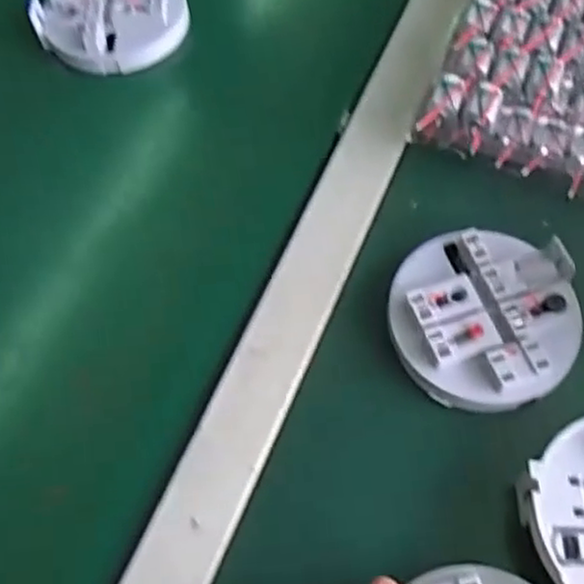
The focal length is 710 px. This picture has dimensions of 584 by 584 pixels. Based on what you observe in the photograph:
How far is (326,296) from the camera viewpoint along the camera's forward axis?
0.41 m

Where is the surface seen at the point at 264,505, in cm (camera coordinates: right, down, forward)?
(-1.4, 11.1, 36.6)

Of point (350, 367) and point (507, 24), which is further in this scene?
point (507, 24)

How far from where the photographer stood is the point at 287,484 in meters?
0.38

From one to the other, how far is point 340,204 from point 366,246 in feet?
0.11

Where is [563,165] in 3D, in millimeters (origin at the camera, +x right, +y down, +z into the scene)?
(167, -78, 433)

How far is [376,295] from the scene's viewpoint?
413 millimetres

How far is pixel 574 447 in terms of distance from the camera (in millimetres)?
351

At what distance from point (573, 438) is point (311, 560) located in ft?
0.49

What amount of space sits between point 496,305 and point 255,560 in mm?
185

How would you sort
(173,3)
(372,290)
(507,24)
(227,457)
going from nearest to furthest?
(227,457) → (372,290) → (507,24) → (173,3)

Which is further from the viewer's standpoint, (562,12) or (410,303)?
(562,12)

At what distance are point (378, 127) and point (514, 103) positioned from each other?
0.284 ft

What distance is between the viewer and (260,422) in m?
0.38

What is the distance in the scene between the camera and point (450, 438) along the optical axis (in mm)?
398

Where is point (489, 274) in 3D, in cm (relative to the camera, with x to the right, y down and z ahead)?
(11.0, -1.0, 39.2)

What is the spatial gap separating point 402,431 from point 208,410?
10.9cm

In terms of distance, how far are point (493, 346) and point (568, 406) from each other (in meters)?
0.06

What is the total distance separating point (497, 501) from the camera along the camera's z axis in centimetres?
38.8

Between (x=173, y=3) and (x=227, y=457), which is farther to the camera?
(x=173, y=3)

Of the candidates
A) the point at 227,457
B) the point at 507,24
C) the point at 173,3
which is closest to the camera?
the point at 227,457

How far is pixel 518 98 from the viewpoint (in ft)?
1.45

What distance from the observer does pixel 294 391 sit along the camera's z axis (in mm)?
387
